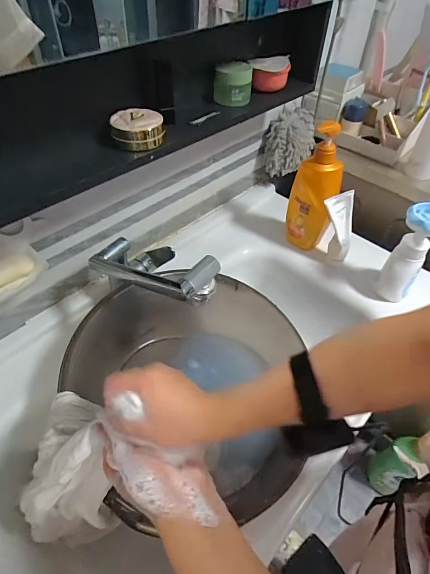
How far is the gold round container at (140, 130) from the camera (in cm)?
50.2
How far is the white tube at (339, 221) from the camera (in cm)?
74.1
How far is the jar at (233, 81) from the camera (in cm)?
60.8
